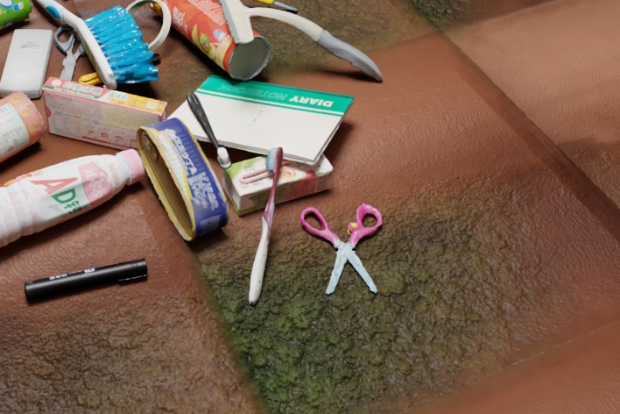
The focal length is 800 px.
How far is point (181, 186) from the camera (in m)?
0.902
